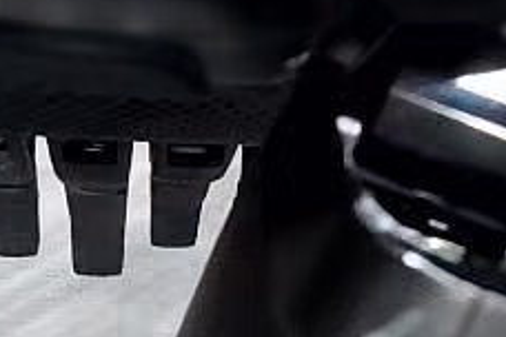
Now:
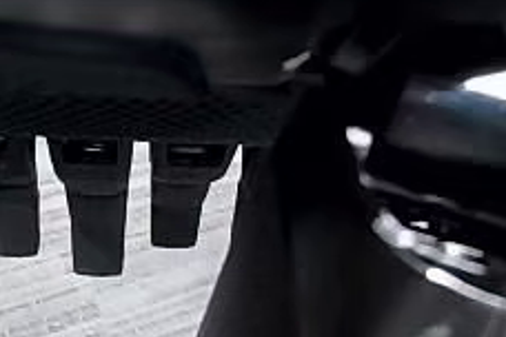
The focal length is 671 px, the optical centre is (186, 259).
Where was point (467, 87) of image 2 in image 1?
moved
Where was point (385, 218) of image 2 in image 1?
moved
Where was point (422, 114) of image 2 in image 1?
moved
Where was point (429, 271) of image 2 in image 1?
moved
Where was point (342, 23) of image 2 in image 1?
on the gripper
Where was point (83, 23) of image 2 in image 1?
on the gripper
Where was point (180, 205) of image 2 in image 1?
on the gripper
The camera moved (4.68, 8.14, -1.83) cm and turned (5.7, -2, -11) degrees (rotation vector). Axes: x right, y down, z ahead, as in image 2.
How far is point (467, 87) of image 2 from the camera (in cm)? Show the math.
Same point in image 1: it moved, so can't triangulate
Depth by eye: about 6.5 cm
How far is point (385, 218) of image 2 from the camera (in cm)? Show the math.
Same point in image 1: it moved, so can't triangulate
Depth by eye: about 6.5 cm
